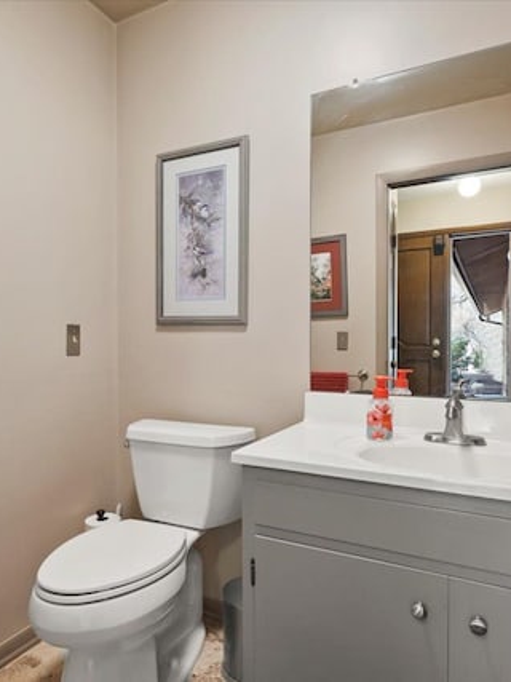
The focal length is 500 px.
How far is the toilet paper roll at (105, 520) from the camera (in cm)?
181.2
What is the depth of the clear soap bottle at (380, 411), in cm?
146.9
